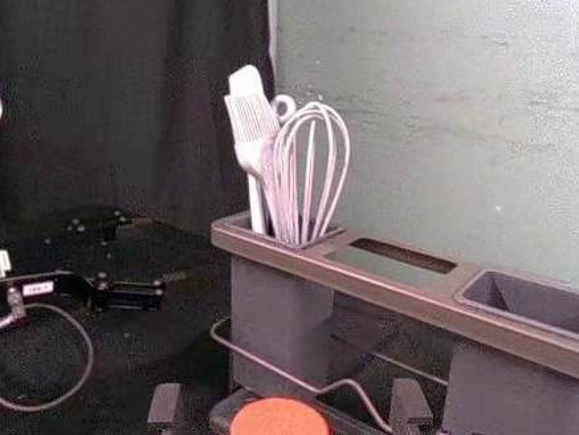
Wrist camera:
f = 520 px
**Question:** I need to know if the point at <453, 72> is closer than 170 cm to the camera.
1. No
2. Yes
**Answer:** 2

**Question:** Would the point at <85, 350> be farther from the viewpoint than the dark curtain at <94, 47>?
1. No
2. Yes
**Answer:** 1

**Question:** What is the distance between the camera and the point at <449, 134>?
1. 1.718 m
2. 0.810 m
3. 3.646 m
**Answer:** 2

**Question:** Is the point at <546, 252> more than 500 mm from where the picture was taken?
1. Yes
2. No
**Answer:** 1

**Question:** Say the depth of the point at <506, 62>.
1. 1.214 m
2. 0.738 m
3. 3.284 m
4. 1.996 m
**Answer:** 2

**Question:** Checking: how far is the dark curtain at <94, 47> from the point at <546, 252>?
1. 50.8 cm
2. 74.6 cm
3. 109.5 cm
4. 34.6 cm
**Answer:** 2

